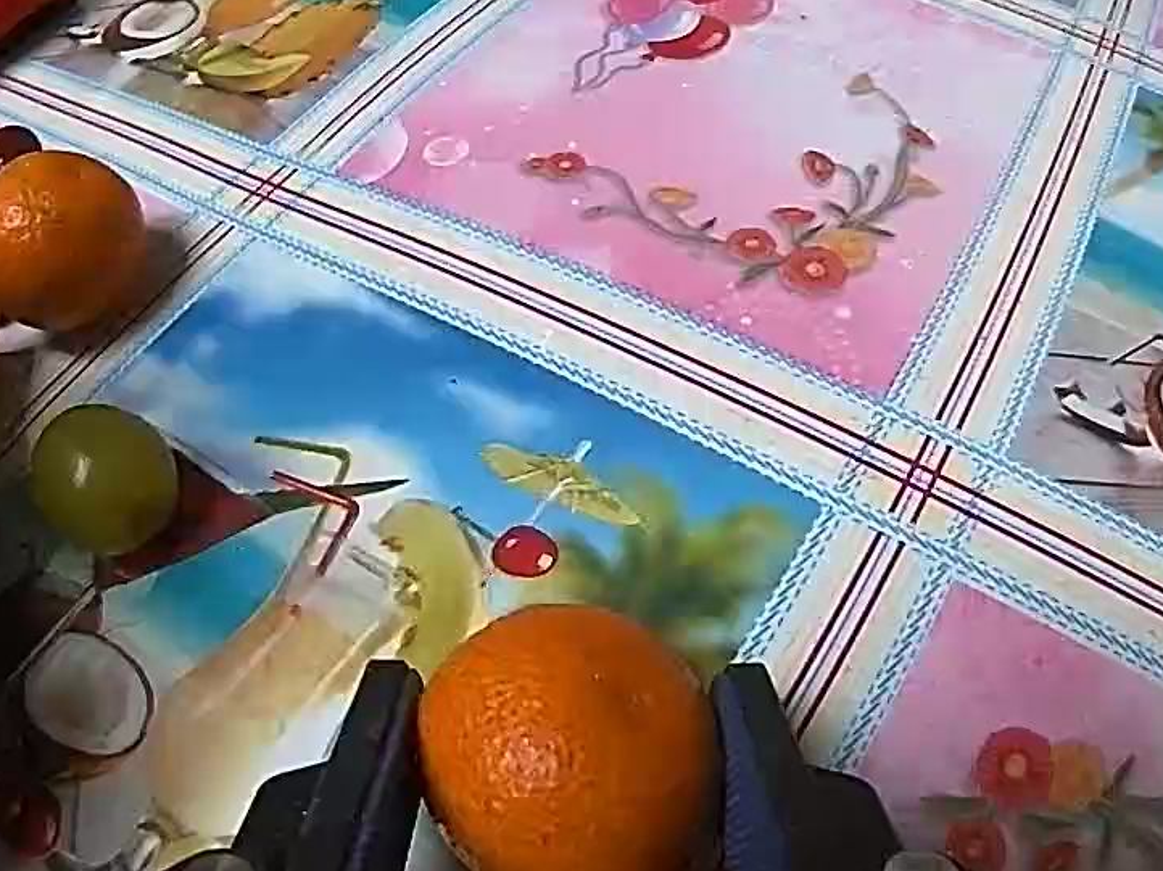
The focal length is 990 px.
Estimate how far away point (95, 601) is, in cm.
15.0
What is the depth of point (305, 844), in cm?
8.4
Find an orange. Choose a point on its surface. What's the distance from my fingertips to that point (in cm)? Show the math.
Where the fingertips would meet: at (568, 709), depth ≈ 12.9 cm
Orange: at (564, 734), depth ≈ 10.2 cm
Forward = object depth - fingertip depth = 10.2 - 12.9 = -2.7 cm
Right of the fingertips ≈ -0.1 cm
Down from the fingertips ≈ -0.5 cm
Total distance = √(forward² + right² + down²) = √((-2.7)² + (-0.1)² + (-0.5)²) = 2.7 cm
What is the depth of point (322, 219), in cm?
19.7
